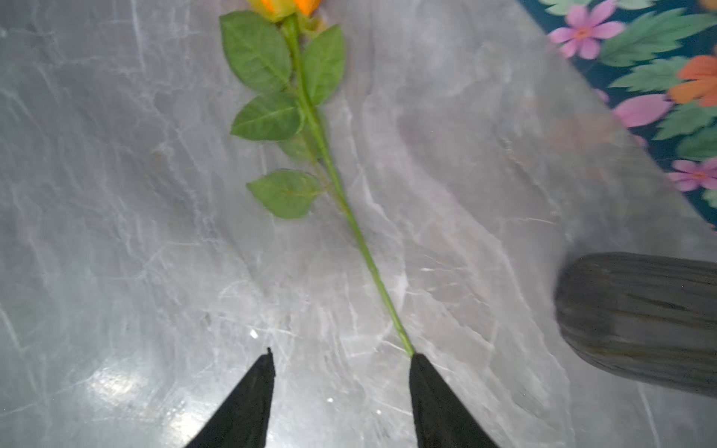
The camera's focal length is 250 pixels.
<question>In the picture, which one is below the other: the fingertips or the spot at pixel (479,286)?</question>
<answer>In the picture, the fingertips are below the spot at pixel (479,286).</answer>
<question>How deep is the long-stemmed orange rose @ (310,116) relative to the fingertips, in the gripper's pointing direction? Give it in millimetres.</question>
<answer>139 mm more.</answer>
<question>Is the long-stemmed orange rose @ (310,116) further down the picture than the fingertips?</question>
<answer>No.</answer>
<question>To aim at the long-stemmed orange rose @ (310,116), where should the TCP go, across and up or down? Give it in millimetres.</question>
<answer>Move 27 mm left and 72 mm up to align with the long-stemmed orange rose @ (310,116).</answer>
